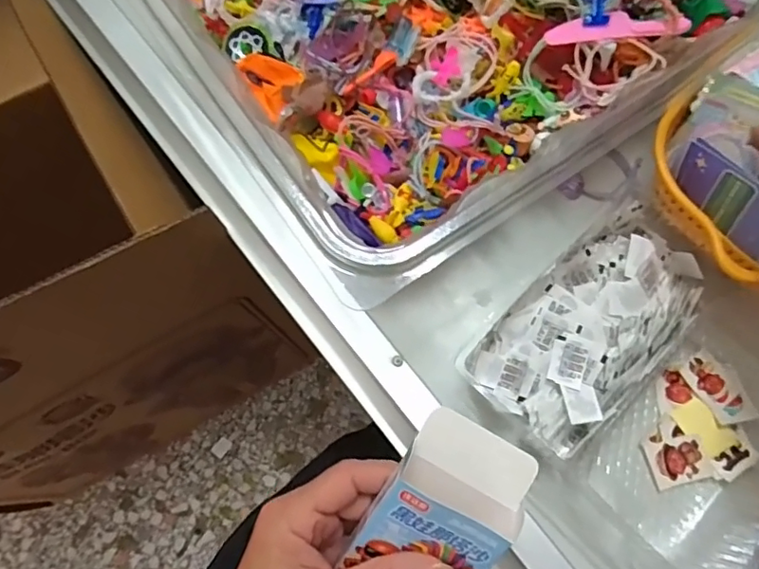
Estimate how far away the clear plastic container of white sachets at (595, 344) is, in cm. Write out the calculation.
Edges: (665, 239), (502, 411)
Actual span ≈ 16.5 cm
Span in the image = √((665 - 502)² + (411 - 239)²) = 237 px
Focal length ≈ 560 px
Distance from the camera = focal length × actual span / span in the image = 560 × 16.5 / 237 = 39.0 cm
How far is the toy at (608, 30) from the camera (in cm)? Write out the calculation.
Edges: (544, 33), (690, 21)
Actual span ≈ 10.2 cm
Span in the image = √((690 - 544)² + (33 - 21)²) = 146 px
Distance from the camera = focal length × actual span / span in the image = 560 × 10.2 / 146 = 39.1 cm
